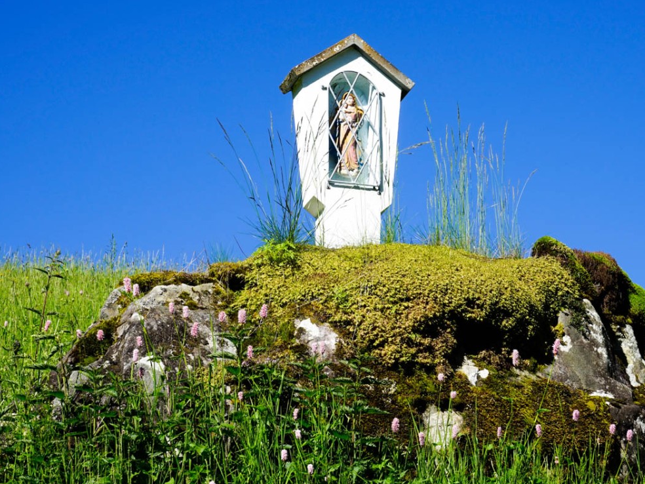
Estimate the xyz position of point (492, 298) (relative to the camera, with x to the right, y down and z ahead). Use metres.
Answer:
(1.24, 0.41, 5.03)

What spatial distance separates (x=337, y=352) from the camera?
4529 millimetres

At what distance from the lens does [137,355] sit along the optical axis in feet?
12.9

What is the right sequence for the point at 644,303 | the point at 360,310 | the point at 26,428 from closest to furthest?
1. the point at 26,428
2. the point at 360,310
3. the point at 644,303

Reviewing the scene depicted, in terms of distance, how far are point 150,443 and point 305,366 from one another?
0.92 m

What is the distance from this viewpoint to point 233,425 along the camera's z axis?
12.1 feet

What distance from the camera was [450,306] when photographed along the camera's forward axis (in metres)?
4.85

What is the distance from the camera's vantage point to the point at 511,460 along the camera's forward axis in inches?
170

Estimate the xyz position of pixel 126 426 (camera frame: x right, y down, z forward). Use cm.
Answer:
(-103, 97, 373)

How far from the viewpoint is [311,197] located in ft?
21.9

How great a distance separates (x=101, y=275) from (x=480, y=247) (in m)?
6.01

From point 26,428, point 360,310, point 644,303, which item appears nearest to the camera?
point 26,428

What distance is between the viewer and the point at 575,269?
586 centimetres

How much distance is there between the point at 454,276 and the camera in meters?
5.10

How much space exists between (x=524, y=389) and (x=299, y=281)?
1.73 metres

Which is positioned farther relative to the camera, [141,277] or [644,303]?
[644,303]

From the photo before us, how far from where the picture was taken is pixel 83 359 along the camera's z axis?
4730 millimetres

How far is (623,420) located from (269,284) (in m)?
2.62

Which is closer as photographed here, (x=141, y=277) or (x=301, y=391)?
(x=301, y=391)

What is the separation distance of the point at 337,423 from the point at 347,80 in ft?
15.2

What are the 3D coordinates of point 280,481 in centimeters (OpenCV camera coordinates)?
(-21, 123, 361)

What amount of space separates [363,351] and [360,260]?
962 mm
